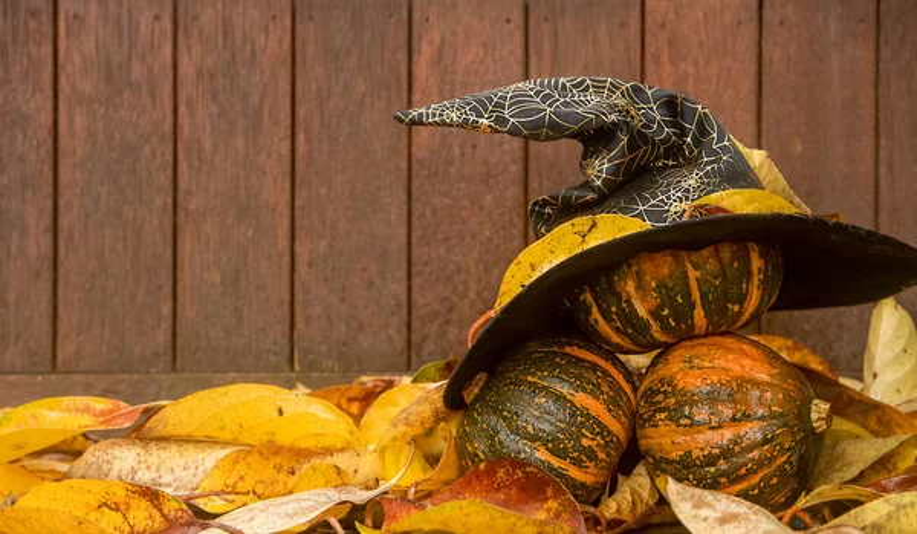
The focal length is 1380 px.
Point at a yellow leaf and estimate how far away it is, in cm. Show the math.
Pixel: (255, 418)
Opposite edges: (150, 418), (355, 427)
Apparent size = sqrt((355 - 150)**2 + (427 - 418)**2) = 205 px
Real size ~ 14.9 cm
Distance from the camera = focal length * real size / apparent size = 1380 * 14.9 / 205 = 100.3 cm
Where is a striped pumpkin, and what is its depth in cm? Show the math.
Pixel: (677, 296)
Opposite edges: (576, 319), (781, 271)
Apparent size = sqrt((781 - 576)**2 + (319 - 271)**2) = 211 px
Real size ~ 14.1 cm
Distance from the camera = focal length * real size / apparent size = 1380 * 14.1 / 211 = 92.2 cm
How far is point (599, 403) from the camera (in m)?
0.92
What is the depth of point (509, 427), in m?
0.92
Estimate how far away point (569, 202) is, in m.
1.03
